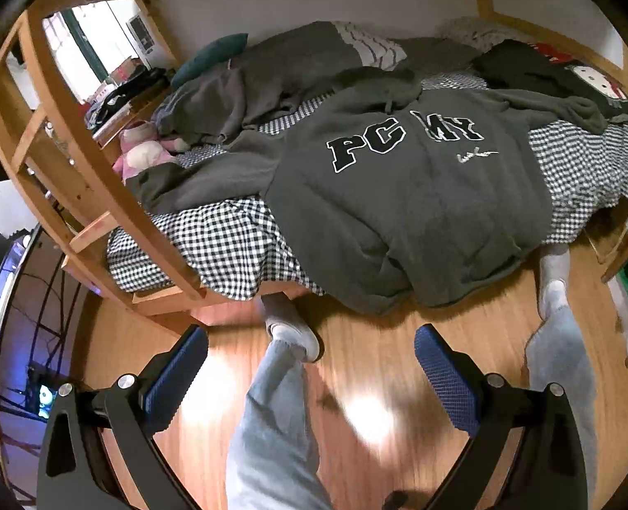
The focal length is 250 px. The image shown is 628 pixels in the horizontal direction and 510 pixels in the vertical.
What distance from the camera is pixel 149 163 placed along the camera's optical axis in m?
0.657

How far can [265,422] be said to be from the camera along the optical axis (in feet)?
1.202

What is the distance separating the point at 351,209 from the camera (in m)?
0.472

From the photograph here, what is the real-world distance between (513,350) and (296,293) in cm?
82.9

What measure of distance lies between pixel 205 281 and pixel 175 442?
0.824 m

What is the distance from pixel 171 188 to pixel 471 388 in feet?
2.424

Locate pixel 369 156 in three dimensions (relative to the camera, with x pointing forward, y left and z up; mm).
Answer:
(480, -113, 199)

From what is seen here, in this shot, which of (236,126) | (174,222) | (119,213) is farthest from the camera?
(236,126)

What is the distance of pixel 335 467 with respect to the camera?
570 mm

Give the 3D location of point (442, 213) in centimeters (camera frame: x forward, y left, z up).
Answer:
(43.0, -24.2, 7.9)

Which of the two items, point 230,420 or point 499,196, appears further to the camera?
point 230,420

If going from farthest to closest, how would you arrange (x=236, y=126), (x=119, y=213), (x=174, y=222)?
(x=236, y=126), (x=174, y=222), (x=119, y=213)

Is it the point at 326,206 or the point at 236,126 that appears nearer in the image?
the point at 326,206

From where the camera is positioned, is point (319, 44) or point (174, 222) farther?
point (319, 44)

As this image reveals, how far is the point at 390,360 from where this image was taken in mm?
728

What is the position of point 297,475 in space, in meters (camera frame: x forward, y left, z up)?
(0.272, 0.024, -0.327)

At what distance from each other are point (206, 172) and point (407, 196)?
501mm

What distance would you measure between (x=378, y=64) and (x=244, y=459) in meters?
1.159

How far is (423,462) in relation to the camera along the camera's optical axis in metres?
0.503

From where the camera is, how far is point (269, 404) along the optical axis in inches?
16.91

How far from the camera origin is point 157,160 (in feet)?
2.238

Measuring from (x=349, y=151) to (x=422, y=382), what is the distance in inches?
26.72

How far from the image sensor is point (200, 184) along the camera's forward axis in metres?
0.563
